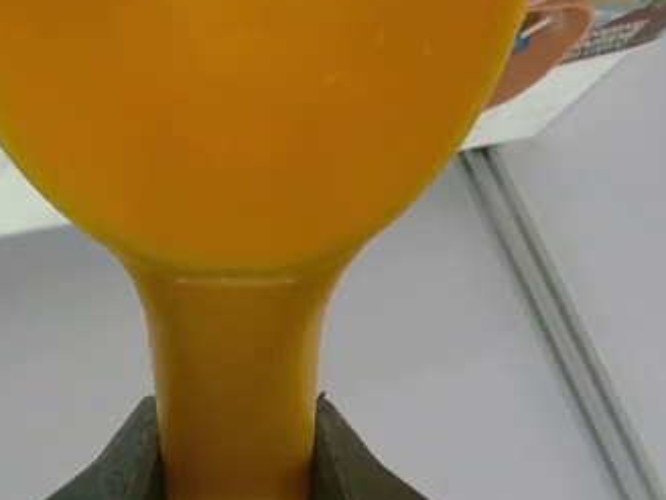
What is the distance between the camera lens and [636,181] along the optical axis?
25.87 inches

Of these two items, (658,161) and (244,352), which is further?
(658,161)

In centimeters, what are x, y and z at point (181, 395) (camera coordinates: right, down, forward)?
(-2.1, 2.0, 10.6)

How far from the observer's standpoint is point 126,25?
0.263ft

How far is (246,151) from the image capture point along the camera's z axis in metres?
0.09

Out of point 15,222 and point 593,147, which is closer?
point 15,222

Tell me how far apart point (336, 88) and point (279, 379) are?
41mm

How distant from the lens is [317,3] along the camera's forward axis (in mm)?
82

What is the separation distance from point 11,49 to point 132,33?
13 mm

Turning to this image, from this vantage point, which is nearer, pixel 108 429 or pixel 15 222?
pixel 15 222

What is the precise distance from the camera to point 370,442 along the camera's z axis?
0.61m

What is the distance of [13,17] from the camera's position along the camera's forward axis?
79 mm

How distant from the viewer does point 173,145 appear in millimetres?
86

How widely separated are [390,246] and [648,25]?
0.26 metres

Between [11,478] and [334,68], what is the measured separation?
49.1 centimetres

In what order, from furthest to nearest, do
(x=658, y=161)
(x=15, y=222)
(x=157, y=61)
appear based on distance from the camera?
1. (x=658, y=161)
2. (x=15, y=222)
3. (x=157, y=61)

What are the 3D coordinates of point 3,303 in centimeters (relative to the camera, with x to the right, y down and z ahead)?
(-23.3, 3.8, 53.9)

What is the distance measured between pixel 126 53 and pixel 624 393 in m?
0.69

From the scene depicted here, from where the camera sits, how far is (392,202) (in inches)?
3.59

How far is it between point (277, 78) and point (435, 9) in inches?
0.69

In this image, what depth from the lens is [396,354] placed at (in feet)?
2.15

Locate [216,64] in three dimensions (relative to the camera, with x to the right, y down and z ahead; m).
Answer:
(-0.012, -0.019, 0.083)

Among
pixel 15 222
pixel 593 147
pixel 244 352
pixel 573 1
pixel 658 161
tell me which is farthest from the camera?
pixel 593 147
